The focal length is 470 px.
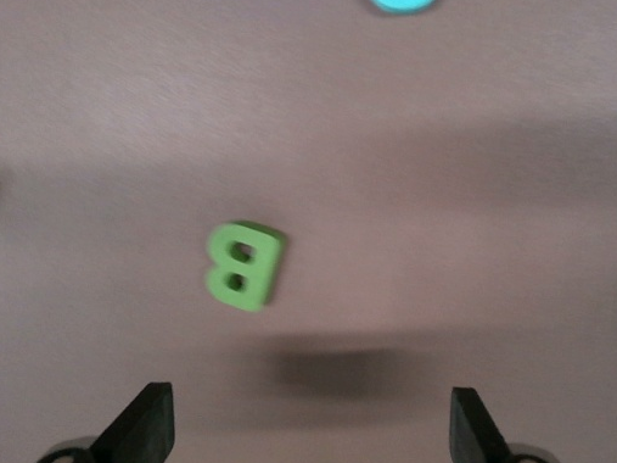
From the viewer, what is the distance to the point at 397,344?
181mm

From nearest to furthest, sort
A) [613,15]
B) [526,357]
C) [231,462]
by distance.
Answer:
1. [613,15]
2. [526,357]
3. [231,462]

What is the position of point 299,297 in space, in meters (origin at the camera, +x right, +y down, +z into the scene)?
(-0.003, 0.026, 0.184)

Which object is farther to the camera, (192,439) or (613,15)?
(192,439)

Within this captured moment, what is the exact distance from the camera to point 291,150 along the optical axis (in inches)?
6.79

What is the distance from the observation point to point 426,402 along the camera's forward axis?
0.604 feet

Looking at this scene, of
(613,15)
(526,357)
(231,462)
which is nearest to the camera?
(613,15)

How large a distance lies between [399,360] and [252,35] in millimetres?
132

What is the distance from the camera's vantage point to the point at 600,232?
16.0cm

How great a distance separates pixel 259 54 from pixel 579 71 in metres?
0.109

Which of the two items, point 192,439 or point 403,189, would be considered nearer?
point 403,189

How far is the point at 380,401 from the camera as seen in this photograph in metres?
0.187

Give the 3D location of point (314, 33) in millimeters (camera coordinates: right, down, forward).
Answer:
(2, -68, 163)

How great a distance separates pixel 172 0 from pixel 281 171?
0.071 m

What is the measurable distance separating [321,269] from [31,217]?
119 mm

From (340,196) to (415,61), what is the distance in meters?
0.054

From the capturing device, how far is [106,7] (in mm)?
173

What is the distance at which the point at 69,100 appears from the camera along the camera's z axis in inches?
7.18

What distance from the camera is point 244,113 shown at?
173 millimetres

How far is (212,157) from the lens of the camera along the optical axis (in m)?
0.178

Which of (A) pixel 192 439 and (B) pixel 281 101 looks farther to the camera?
(A) pixel 192 439

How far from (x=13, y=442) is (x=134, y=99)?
165 mm

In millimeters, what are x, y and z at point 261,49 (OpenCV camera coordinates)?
(-16, -64, 167)
